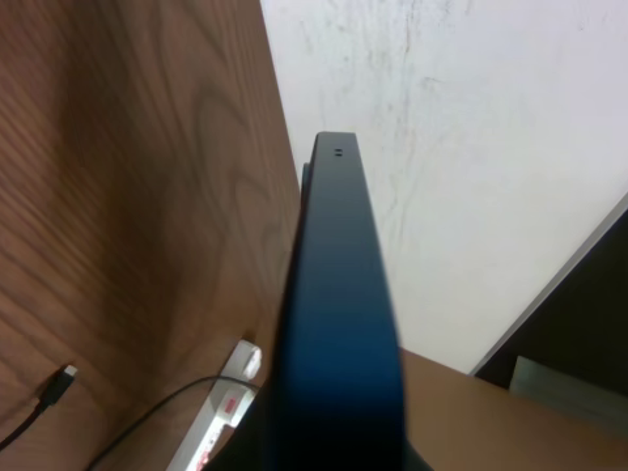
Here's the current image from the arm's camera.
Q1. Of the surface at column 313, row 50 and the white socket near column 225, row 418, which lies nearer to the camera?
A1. The surface at column 313, row 50 is closer.

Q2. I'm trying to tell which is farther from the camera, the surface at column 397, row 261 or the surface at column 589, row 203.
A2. The more distant is the surface at column 397, row 261.

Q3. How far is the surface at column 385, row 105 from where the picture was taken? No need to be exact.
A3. Somewhere near 42 cm.

